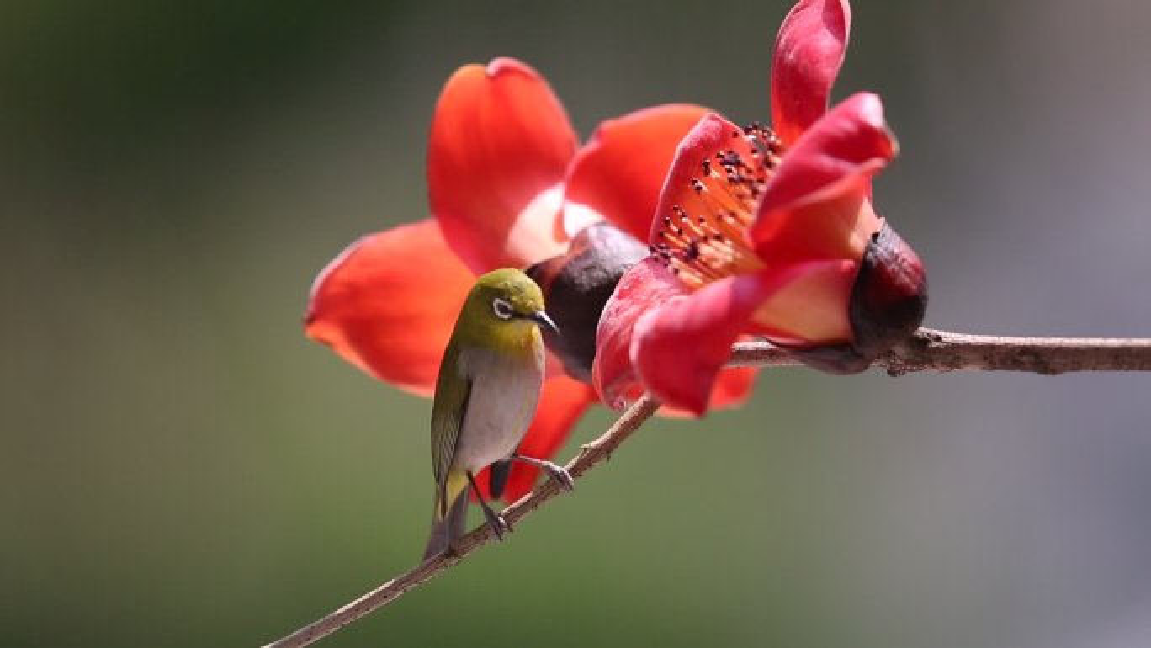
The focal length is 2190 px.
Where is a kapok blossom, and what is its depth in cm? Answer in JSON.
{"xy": [490, 228], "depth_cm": 80.3}
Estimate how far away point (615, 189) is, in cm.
80.1
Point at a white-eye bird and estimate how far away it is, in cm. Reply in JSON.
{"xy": [485, 396], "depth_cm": 75.7}
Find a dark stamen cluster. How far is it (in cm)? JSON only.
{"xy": [719, 212], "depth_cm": 67.5}
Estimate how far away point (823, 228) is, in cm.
62.8
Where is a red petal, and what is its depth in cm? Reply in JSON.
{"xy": [498, 165], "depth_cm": 81.3}
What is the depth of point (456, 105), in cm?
81.2
